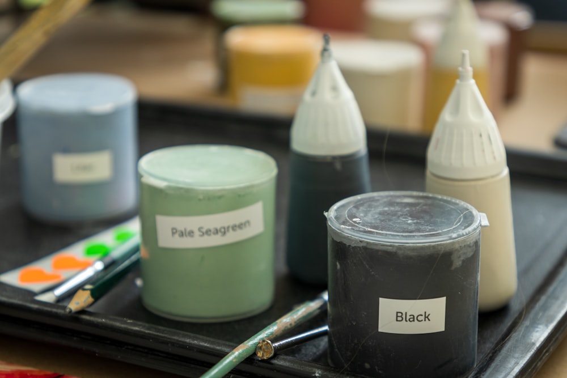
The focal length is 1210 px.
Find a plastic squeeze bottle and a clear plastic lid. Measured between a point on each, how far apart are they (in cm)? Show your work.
Plastic squeeze bottle: at (477, 182), depth ~ 58.2 cm
Clear plastic lid: at (404, 218), depth ~ 53.7 cm
Offset in the image plane ~ 4.3 cm
Depth offset = 58.2 - 53.7 = 4.5 cm
Straight-line distance = sqrt(offset in the image plane**2 + depth offset**2) = sqrt(4.3**2 + 4.5**2) = 6.2 cm
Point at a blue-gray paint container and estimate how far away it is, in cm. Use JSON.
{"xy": [78, 147], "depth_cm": 73.5}
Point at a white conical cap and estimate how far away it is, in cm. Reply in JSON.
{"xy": [465, 134], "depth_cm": 57.8}
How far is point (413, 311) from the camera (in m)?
0.518
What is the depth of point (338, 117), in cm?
61.6
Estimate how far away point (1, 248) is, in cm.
69.0
